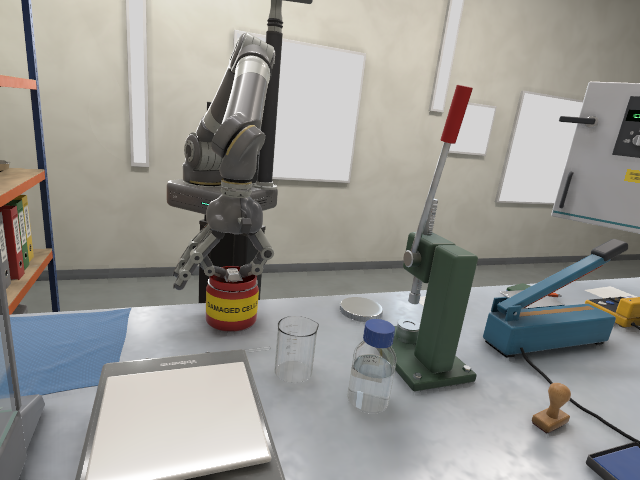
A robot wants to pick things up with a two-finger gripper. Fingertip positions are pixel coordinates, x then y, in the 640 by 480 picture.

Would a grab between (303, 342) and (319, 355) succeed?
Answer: Yes

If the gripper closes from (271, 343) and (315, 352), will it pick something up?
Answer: Yes

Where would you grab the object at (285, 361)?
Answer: [[273, 348], [319, 350]]

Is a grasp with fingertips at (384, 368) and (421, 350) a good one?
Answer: No

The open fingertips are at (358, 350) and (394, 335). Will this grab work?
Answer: Yes

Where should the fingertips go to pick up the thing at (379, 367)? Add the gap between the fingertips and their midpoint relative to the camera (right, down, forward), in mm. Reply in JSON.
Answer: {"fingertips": [[355, 341], [398, 350]], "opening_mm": 68, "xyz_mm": [90, 167, 631]}

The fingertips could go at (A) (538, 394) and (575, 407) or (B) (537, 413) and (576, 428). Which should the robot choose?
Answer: A

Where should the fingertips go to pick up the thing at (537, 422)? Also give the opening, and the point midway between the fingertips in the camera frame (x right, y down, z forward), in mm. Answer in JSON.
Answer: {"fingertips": [[542, 391], [573, 411]], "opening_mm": 52, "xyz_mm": [388, 263, 652]}

